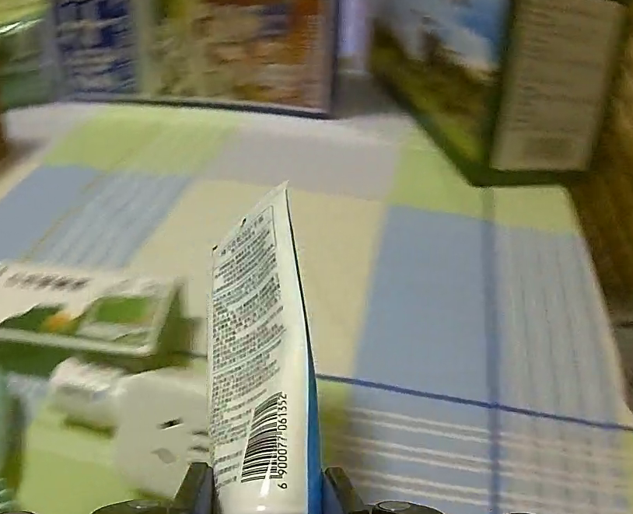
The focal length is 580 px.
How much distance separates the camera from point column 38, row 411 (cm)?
About 25.9 centimeters
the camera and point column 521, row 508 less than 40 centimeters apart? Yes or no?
Yes
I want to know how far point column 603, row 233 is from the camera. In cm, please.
About 62.6 centimeters
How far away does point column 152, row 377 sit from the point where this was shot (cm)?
About 21.9 centimeters
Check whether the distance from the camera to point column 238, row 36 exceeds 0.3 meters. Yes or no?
Yes
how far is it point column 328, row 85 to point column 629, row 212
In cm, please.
About 37.6 centimeters
